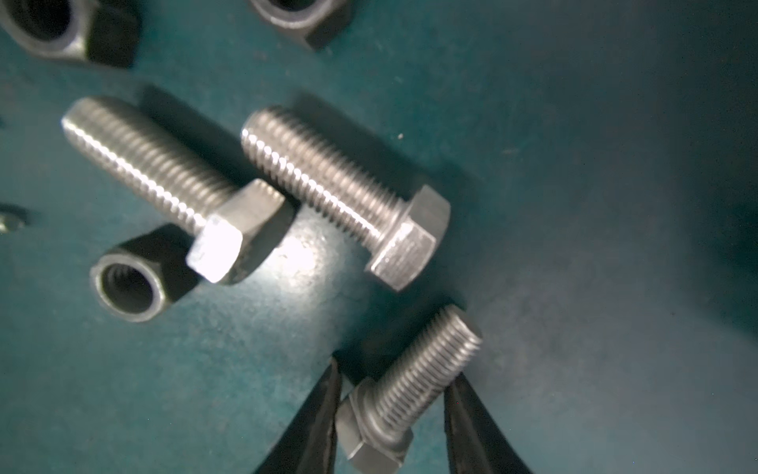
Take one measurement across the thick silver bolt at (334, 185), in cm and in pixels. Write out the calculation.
Real size ≈ 5.1 cm
Endpoints: (244, 125), (433, 252)
Apparent size = √((433 − 244)² + (252 − 125)²) = 228 px
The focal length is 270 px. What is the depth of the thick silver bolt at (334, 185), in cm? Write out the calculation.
Distance from the camera = focal length × real size ÷ apparent size = 270 × 5.1 ÷ 228 = 6.0 cm
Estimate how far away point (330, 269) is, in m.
0.084
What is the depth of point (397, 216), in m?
0.061
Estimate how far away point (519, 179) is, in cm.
7.5
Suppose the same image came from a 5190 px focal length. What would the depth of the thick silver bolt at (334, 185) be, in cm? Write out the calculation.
Distance from the camera = focal length × real size ÷ apparent size = 5190 × 5.1 ÷ 228 = 116.1 cm
